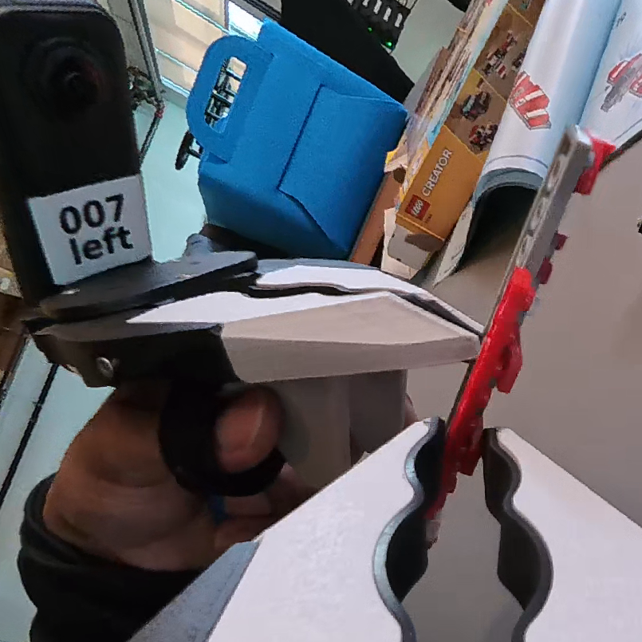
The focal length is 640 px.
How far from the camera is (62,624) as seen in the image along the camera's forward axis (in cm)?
27.5

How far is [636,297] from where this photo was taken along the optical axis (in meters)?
0.226

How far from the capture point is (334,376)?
0.171 meters

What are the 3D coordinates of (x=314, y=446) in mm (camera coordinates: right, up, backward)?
(-1, -38, -188)

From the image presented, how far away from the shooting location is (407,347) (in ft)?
0.507

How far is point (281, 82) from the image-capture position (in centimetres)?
121.2

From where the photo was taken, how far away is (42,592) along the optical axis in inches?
10.55

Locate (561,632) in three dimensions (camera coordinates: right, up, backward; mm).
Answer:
(29, -38, -69)

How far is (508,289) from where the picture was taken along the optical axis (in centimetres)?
12.5

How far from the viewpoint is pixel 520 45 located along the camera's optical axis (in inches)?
18.74

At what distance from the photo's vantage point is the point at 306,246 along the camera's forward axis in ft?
4.246
